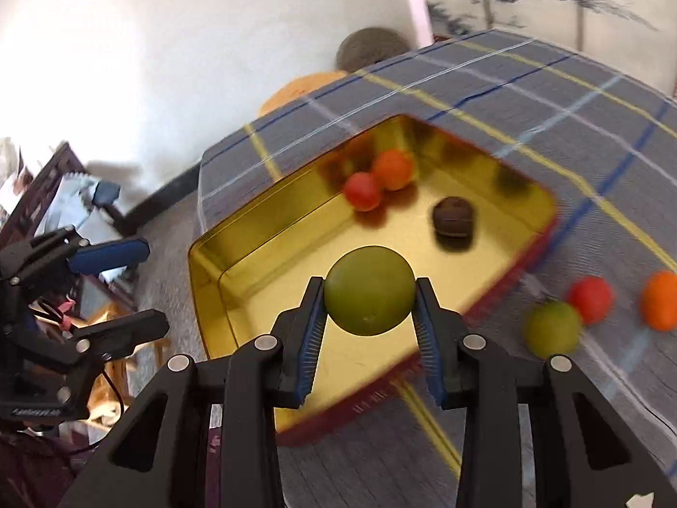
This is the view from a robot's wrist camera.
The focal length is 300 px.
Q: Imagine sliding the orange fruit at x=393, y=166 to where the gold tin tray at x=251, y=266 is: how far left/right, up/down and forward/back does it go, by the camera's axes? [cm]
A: Left: 12.8cm / down: 8.8cm / forward: 0.1cm
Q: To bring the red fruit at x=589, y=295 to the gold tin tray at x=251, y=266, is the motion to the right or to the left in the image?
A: Left
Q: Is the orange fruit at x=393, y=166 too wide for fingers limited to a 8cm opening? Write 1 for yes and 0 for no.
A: 0
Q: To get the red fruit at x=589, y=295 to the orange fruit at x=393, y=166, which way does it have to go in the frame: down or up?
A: Up
